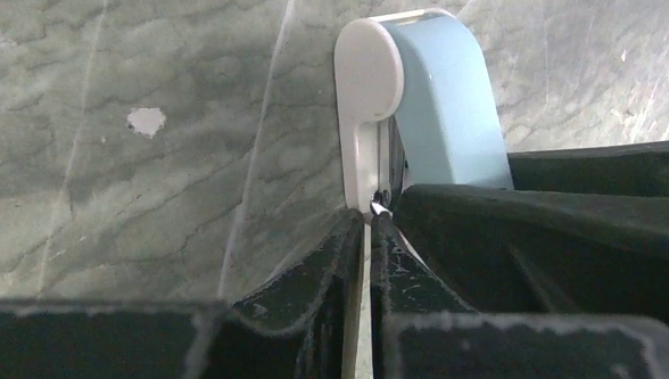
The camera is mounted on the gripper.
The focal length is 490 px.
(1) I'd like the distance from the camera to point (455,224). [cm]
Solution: That's 10.9 centimeters.
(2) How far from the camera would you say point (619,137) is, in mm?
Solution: Approximately 250 millimeters.
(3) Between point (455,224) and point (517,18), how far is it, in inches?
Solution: Approximately 4.0 inches.
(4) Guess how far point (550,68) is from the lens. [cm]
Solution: The camera is 19.3 centimeters from point (550,68).
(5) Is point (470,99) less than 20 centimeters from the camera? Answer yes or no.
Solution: yes
